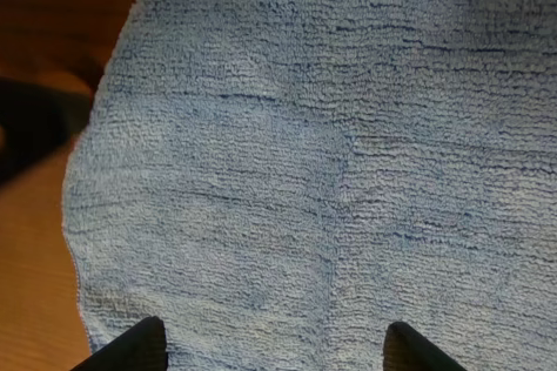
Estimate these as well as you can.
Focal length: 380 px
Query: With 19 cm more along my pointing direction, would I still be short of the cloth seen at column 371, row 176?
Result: nope
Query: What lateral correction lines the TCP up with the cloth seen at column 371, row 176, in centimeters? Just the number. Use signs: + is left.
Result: -4.4
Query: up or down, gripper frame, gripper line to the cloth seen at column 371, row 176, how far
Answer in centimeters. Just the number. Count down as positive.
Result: -1.2
